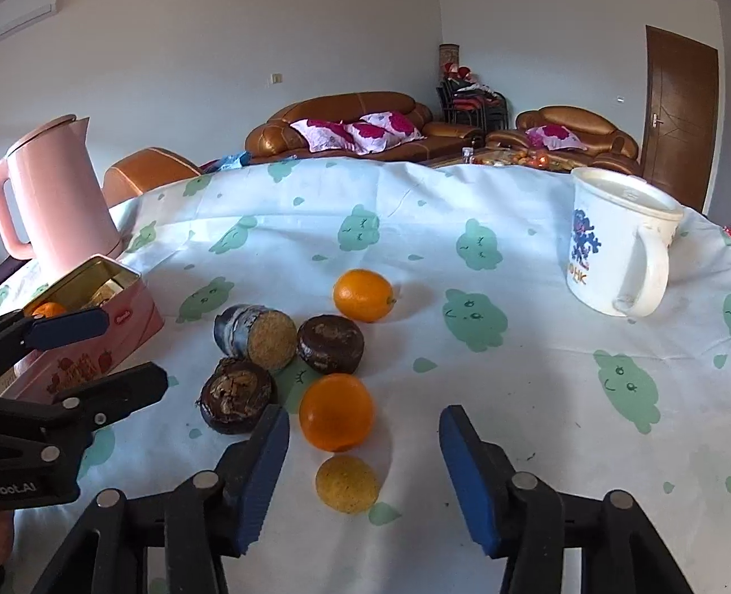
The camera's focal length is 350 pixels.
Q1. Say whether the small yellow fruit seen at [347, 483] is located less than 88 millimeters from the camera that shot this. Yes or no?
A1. no

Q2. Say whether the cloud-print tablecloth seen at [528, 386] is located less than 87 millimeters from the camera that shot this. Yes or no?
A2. no

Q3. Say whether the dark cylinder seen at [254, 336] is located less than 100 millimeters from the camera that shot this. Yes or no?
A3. no

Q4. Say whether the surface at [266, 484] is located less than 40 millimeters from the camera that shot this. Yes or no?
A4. no

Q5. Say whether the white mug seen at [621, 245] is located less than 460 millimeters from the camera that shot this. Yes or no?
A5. yes

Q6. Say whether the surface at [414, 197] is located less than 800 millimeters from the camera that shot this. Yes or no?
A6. yes

